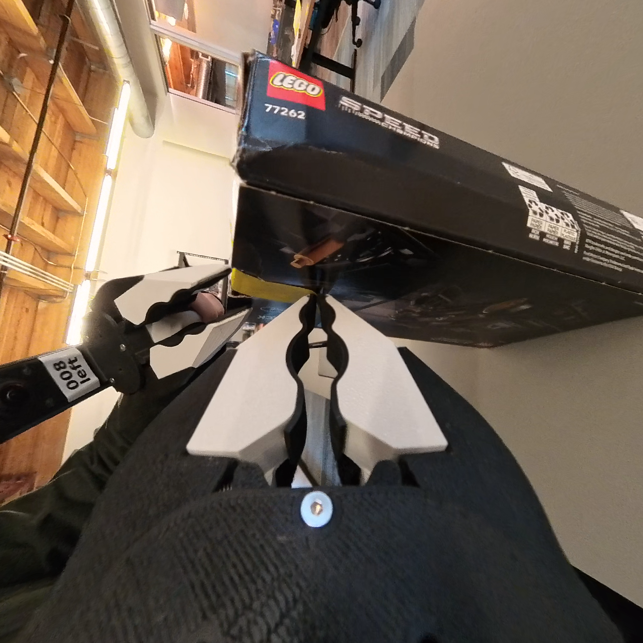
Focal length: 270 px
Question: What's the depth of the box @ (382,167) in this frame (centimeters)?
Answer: 9.7

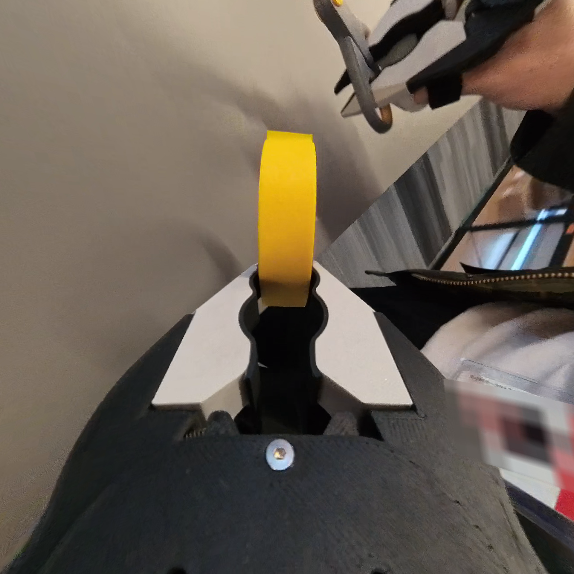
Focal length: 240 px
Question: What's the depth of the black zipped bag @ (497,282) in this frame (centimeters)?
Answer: 25.7

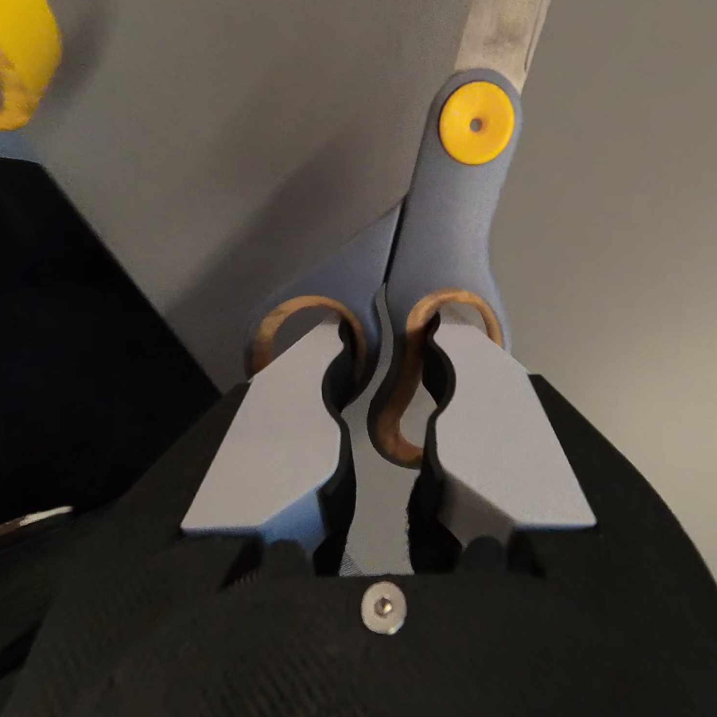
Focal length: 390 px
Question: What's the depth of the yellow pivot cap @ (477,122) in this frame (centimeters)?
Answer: 9.1

